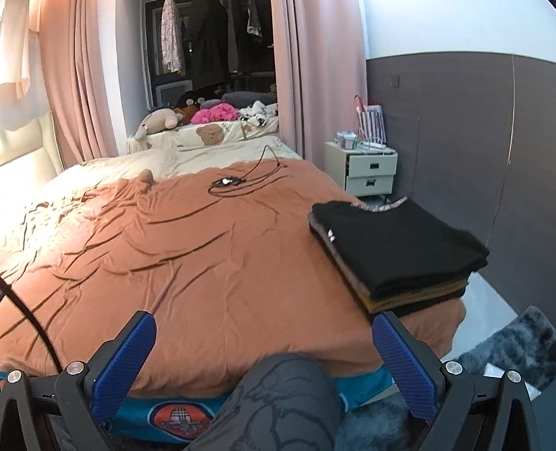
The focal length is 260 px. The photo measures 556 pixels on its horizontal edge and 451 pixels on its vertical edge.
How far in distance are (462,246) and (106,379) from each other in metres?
0.457

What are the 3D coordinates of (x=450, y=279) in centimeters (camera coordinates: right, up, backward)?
(24.7, -7.4, -31.4)

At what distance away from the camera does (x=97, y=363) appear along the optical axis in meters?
0.062

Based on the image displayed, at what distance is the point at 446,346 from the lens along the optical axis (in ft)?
1.143

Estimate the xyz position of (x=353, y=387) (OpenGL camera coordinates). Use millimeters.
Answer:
(126, -260, -358)

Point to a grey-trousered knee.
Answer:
(284, 400)

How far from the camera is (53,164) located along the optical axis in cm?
126.8

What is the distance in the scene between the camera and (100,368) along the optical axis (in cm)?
6.1

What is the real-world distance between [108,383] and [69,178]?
1268mm

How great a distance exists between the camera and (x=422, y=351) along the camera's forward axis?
7.4 cm

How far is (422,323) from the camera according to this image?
32.5cm

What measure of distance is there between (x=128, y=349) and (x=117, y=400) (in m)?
0.021

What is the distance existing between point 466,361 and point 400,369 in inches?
32.48

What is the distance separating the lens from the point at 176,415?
28.4 centimetres

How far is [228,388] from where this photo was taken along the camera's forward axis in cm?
27.8
